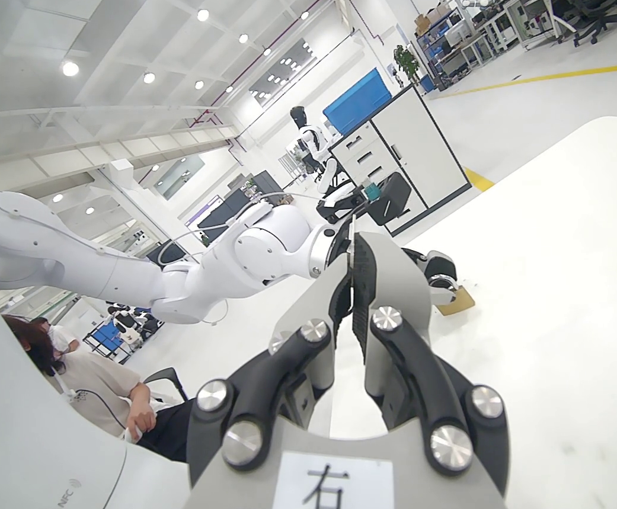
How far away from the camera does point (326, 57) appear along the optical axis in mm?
5459

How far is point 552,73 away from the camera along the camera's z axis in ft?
8.473

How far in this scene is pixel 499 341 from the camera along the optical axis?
10.80 inches

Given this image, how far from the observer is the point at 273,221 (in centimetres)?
38.2

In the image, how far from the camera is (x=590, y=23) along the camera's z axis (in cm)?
256.3

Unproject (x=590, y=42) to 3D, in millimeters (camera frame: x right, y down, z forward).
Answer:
(2921, -2218, 2467)

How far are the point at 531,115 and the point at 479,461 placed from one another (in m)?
3.128

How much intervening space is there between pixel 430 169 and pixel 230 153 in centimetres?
472.1

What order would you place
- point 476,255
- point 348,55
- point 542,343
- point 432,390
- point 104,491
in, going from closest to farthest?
point 432,390
point 542,343
point 104,491
point 476,255
point 348,55

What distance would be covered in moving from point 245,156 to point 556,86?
503.1 cm

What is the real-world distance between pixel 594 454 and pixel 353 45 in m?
6.746

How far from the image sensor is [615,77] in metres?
1.705

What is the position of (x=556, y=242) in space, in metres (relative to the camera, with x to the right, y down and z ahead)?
(0.295, -0.015, 0.308)

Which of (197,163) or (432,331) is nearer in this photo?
(432,331)

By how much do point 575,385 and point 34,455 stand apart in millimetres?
508

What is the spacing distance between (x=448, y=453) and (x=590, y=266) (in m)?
0.329

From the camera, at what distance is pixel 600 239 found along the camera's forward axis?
26.7 centimetres

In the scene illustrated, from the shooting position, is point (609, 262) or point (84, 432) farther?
point (84, 432)

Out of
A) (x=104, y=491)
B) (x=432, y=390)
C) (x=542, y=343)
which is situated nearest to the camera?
(x=432, y=390)

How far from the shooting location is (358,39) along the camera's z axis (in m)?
5.333

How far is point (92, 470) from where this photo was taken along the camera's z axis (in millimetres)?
316

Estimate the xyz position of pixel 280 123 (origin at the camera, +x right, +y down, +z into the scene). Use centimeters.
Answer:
(-55.1, -264.2, 574.0)
